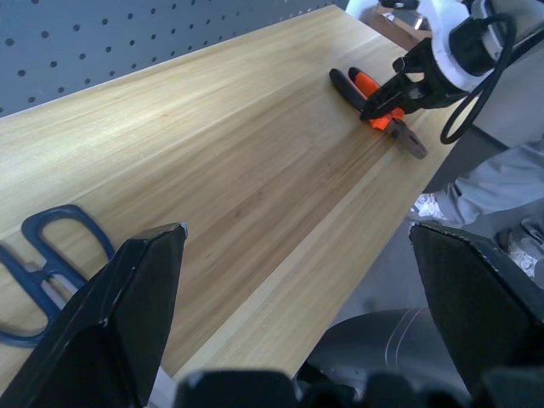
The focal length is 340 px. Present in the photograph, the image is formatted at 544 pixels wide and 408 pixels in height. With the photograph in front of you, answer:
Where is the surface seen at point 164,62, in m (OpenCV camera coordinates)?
(-0.114, -0.153, 0.351)

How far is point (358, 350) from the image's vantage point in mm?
378

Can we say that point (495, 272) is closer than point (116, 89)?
Yes

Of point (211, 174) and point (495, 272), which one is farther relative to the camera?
point (211, 174)

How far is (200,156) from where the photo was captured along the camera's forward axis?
28.9cm

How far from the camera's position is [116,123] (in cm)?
28.6

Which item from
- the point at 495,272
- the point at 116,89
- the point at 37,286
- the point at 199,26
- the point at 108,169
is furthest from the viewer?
the point at 199,26

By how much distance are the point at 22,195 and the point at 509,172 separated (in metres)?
1.214

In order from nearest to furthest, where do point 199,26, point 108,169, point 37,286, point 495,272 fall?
point 495,272, point 37,286, point 108,169, point 199,26

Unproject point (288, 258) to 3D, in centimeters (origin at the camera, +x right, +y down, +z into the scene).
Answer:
(1.3, 4.0, 25.4)

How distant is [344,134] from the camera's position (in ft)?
1.189

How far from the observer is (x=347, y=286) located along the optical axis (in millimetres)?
253

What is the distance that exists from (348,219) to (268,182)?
0.078 metres

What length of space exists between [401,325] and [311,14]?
1.518ft

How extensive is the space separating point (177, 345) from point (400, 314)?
0.906 feet

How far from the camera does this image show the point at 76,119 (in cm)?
27.7

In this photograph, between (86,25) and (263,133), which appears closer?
(86,25)

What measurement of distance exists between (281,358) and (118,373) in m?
0.163

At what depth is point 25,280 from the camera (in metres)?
0.194

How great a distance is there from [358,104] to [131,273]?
36.7cm

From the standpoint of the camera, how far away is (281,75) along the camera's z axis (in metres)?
0.396

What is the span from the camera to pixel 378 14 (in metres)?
0.986

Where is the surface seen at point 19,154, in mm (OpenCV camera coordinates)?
(-188, -39, 246)
